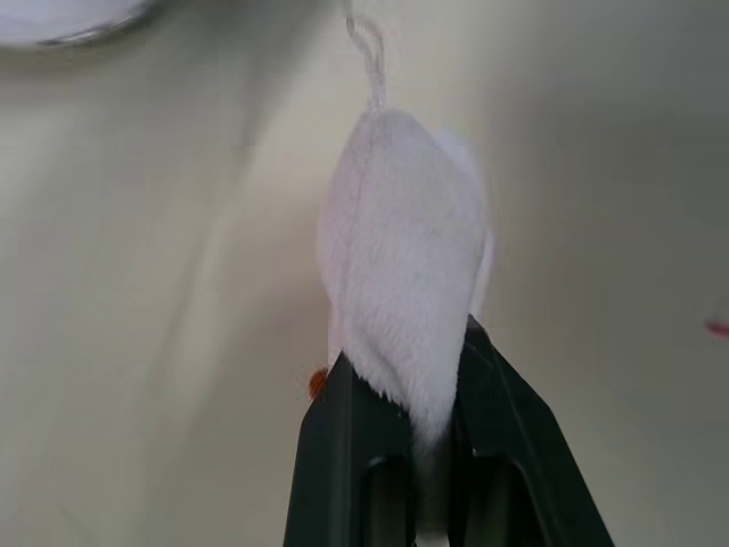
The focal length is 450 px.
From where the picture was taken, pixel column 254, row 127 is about 18.2 centimetres away.
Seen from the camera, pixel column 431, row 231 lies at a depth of 6.8 centimetres.
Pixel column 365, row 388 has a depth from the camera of 6.3 centimetres.
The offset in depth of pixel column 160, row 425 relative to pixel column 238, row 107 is -5.2 centimetres.
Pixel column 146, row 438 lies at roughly 13.3 centimetres from the camera.
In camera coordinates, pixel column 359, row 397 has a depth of 6.2 centimetres.
